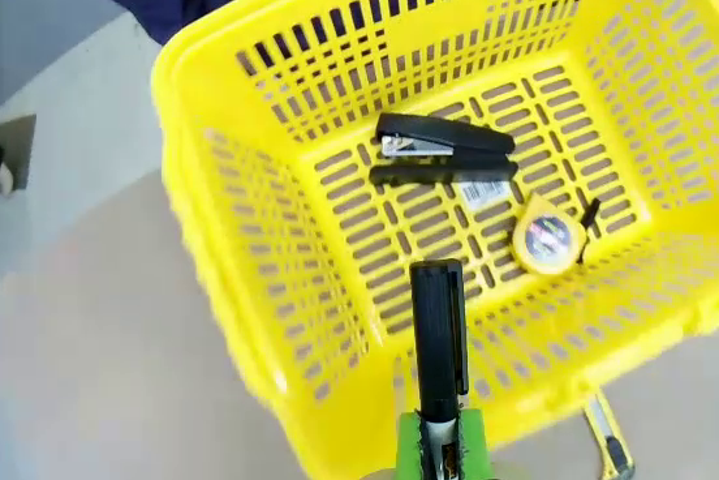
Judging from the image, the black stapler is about 106mm long.
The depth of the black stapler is 365mm.
